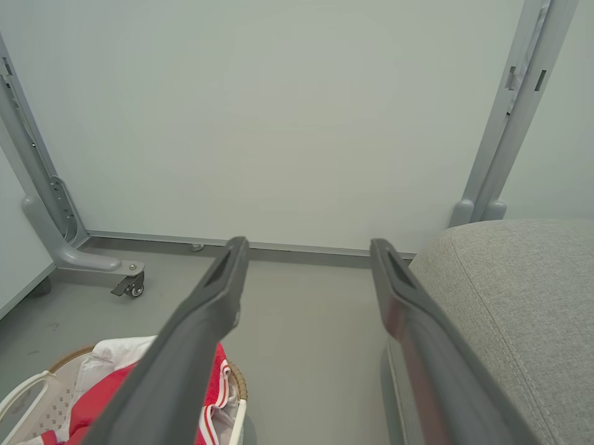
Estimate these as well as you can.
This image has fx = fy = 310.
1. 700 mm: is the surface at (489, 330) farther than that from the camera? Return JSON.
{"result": false}
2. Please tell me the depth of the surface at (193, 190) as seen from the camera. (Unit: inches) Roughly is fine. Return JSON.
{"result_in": 29}
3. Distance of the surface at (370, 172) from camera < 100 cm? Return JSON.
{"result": true}
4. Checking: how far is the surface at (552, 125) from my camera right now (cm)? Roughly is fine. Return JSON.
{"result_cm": 57}
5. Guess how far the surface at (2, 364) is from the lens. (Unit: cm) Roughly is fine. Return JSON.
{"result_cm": 59}
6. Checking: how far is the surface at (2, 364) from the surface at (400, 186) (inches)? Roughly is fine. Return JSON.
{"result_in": 36}
